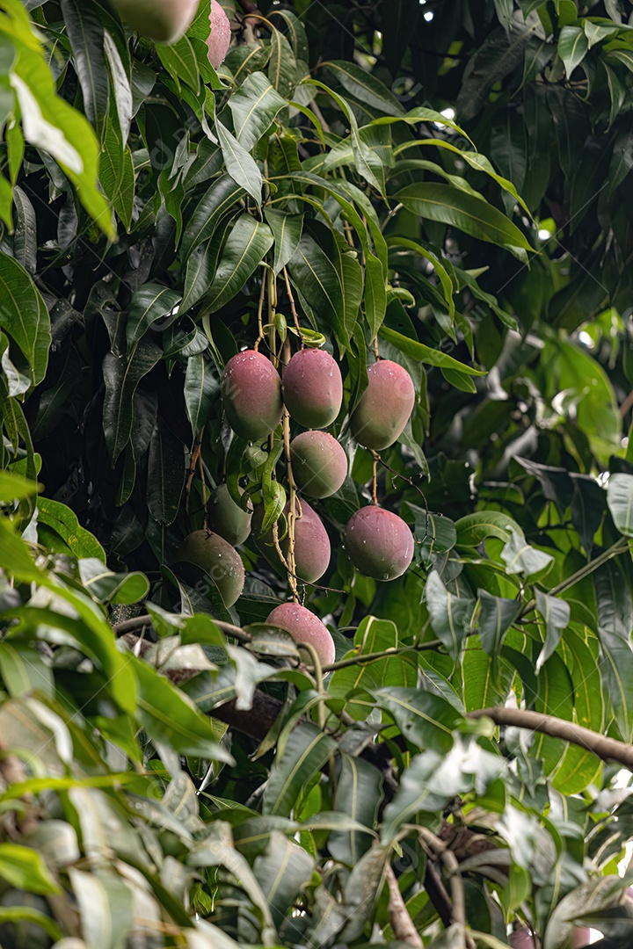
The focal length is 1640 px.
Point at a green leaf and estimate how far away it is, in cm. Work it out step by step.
Position in the image: (56, 121)
Opposite edges: (12, 3), (111, 235)
Apparent span = √((111 − 12)² + (235 − 3)²) = 252 px
Actual span ≈ 21.2 cm
Distance from the camera = focal length × actual span ÷ apparent span = 1640 × 21.2 ÷ 252 = 138.0 cm
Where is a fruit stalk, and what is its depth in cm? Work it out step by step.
Position in the image: (290, 493)
Opposite edges: (287, 339), (294, 601)
Apparent span = √((294 − 287)² + (601 − 339)²) = 262 px
Actual span ≈ 31.7 cm
Distance from the camera = focal length × actual span ÷ apparent span = 1640 × 31.7 ÷ 262 = 198.4 cm
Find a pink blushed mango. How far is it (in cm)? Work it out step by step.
Position in the image: (312, 388)
Opposite edges: (309, 349), (316, 427)
Apparent span = √((316 − 309)² + (427 − 349)²) = 78 px
Actual span ≈ 9.3 cm
Distance from the camera = focal length × actual span ÷ apparent span = 1640 × 9.3 ÷ 78 = 195.5 cm
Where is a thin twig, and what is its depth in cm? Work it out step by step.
Position in the image: (379, 655)
Opposite edges: (323, 668), (440, 642)
Apparent span = √((440 − 323)² + (668 − 642)²) = 120 px
Actual span ≈ 12.0 cm
Distance from the camera = focal length × actual span ÷ apparent span = 1640 × 12.0 ÷ 120 = 164.0 cm
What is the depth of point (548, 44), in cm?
252.0
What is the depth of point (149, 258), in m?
2.144
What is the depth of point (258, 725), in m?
1.672
